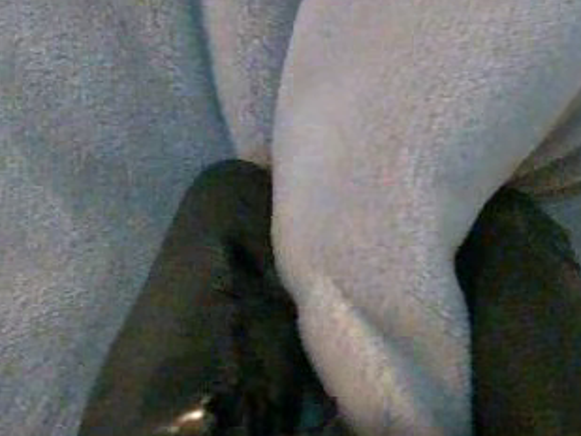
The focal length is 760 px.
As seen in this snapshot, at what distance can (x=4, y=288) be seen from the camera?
0.089 meters

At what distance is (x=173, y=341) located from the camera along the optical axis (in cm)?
6.4

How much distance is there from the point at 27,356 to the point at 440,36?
0.184 feet

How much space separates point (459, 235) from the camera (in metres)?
0.068

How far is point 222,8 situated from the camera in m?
0.088

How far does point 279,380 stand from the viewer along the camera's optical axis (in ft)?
0.211

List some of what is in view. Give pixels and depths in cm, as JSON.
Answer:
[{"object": "plush cloth", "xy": [388, 158], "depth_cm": 6.8}]

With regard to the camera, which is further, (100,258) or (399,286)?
(100,258)

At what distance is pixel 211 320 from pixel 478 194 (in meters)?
0.026

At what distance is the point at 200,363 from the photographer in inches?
2.42

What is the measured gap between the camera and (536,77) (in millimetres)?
67

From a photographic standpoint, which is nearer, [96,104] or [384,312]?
[384,312]

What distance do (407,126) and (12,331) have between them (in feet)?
0.163

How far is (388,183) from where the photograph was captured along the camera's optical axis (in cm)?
6.8

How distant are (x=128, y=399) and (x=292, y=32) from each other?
0.046m

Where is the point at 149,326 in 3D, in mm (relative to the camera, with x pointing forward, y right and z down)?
(67, -12, 9)

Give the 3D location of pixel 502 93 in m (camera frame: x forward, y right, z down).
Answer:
(0.067, 0.019, -0.011)
